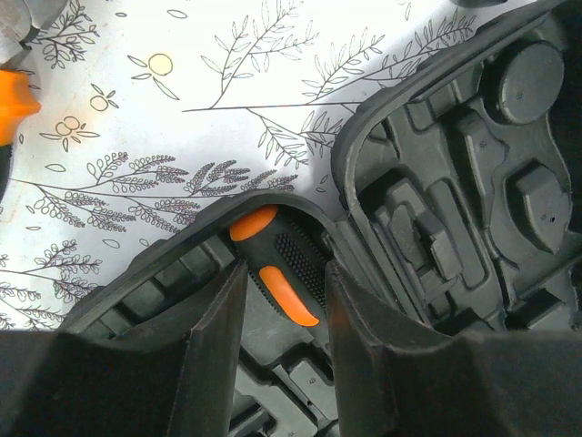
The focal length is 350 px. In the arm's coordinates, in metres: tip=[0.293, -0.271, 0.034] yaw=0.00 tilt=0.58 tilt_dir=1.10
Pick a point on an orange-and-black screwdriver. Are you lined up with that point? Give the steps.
Orange-and-black screwdriver: at (285, 261)
Where the gripper would land: (284, 267)
Error right in the picture ≈ 0.000 m
Error up in the picture ≈ 0.003 m
Picture right, in the arm's axes = (cos(yaw), sin(yaw)) = (cos(0.00), sin(0.00)) = (1.000, 0.000)
Picture up, in the arm's axes = (-sin(yaw), cos(yaw)) = (0.000, 1.000)
Move = error right × picture right + error up × picture up = 0.000 × (1.000, 0.000) + 0.003 × (0.000, 1.000) = (0.000, 0.003) m
Target = tip + move = (0.293, -0.271) + (0.000, 0.003) = (0.293, -0.268) m
Length of the move = √(0.000² + 0.003²) = 0.003 m
Lined up (within 0.02 m)? 0.003 < 0.02, so yes
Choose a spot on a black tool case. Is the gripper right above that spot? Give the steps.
Black tool case: at (457, 163)
Where the gripper would land: (284, 267)
Error right in the picture ≈ 0.094 m
Error up in the picture ≈ 0.036 m
Picture right, in the arm's axes = (cos(yaw), sin(yaw)) = (cos(0.00), sin(0.00)) = (1.000, 0.000)
Picture up, in the arm's axes = (-sin(yaw), cos(yaw)) = (0.000, 1.000)
Move = error right × picture right + error up × picture up = 0.094 × (1.000, 0.000) + 0.036 × (0.000, 1.000) = (0.094, 0.036) m
Target = tip + move = (0.293, -0.271) + (0.094, 0.036) = (0.387, -0.235) m
Length of the move = √(0.094² + 0.036²) = 0.101 m
Lined up (within 0.02 m)? 0.101 ≥ 0.02, so no
